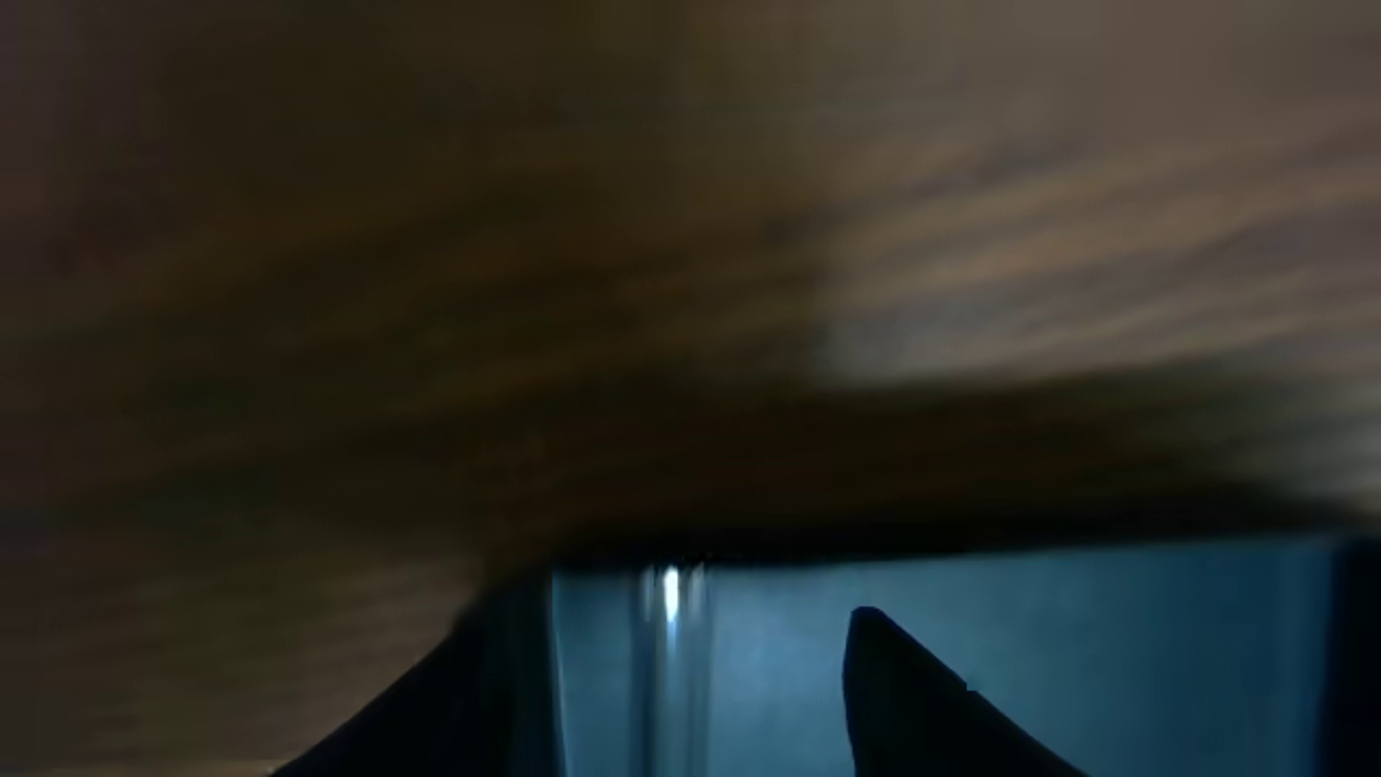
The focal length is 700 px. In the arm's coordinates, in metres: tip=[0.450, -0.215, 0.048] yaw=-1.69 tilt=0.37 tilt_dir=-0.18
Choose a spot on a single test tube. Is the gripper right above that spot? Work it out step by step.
Single test tube: at (672, 668)
Spot straight below the gripper: (675, 539)
Gap right in the image ≈ 0.000 m
Gap up in the image ≈ -0.029 m
Image right, in the arm's axes = (cos(yaw), sin(yaw)) = (cos(-1.69), sin(-1.69)) = (-0.119, -0.993)
Image up, in the arm's axes = (-sin(yaw), cos(yaw)) = (0.993, -0.119)
Move = gap right · image right + gap up · image up = 0.000 · (-0.119, -0.993) + (-0.029) · (0.993, -0.119) = (-0.029, 0.003) m
New position = tip + move = (0.450, -0.215) + (-0.029, 0.003) = (0.421, -0.212) m
Length of the move = √((-0.029)² + 0.003²) = 0.029 m
Lined up (within 0.02 m)? 0.029 ≥ 0.02, so no
